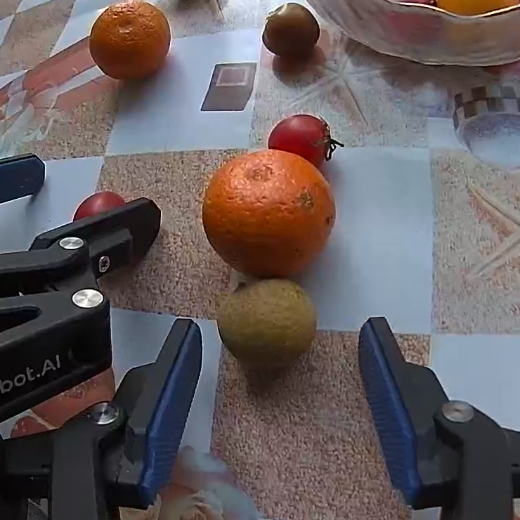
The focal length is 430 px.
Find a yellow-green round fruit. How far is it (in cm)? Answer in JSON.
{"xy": [267, 324], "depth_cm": 11.2}
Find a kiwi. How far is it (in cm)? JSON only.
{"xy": [290, 35], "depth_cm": 15.7}
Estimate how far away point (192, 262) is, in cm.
14.8
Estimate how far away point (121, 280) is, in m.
0.152
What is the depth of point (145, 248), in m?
0.149
